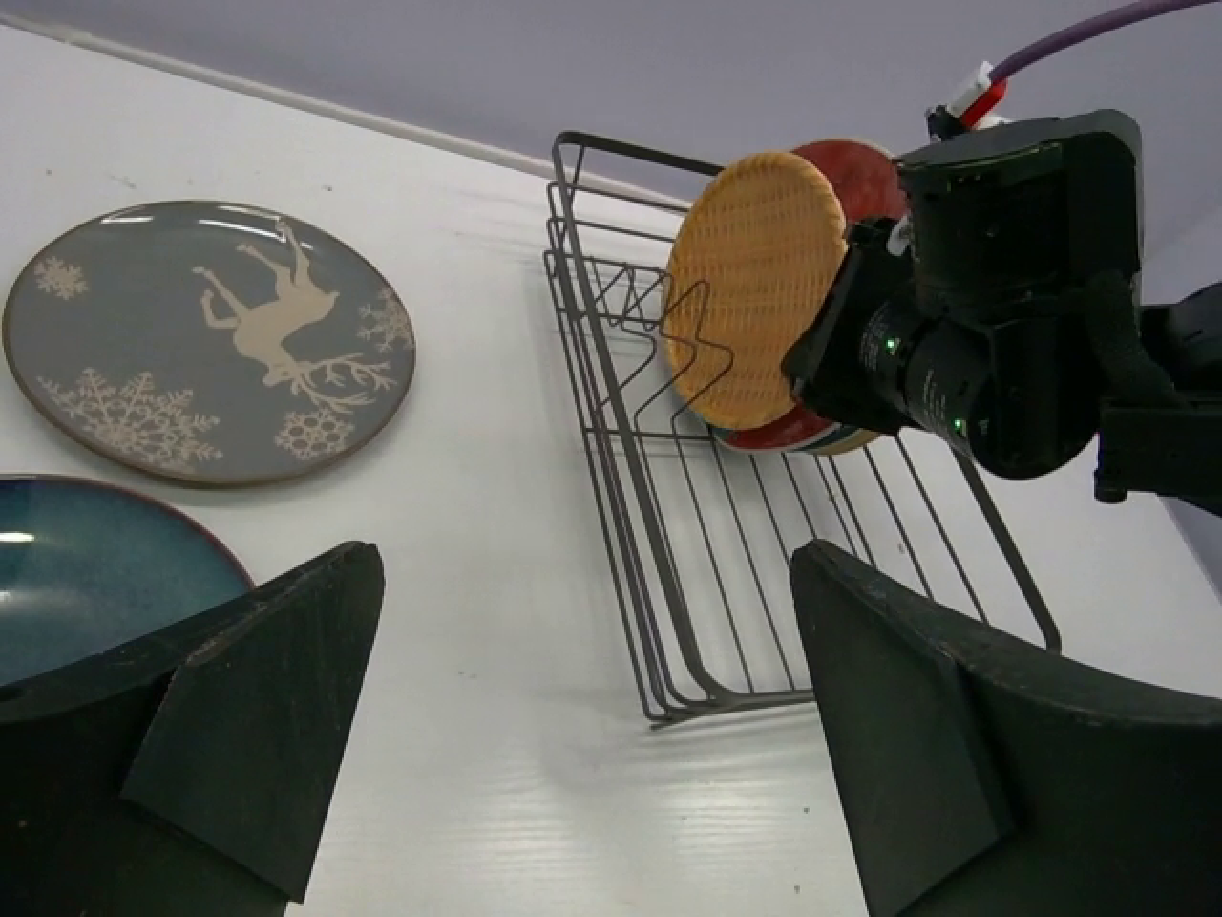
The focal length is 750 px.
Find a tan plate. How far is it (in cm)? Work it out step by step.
Pixel: (757, 253)
Opposite edges: (703, 415), (791, 154)
Apparent size = sqrt((791 - 703)^2 + (415 - 154)^2) = 275 px
Physical size ≈ 17.4 cm
Distance from the camera = focal length * physical size / apparent size = 750 * 17.4 / 275 = 47.5 cm
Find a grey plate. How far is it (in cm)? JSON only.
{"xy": [218, 344], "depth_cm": 44.0}
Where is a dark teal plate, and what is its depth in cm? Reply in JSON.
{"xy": [104, 564], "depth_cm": 34.5}
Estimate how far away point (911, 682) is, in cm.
9.2
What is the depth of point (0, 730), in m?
0.060
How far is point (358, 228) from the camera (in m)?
0.543
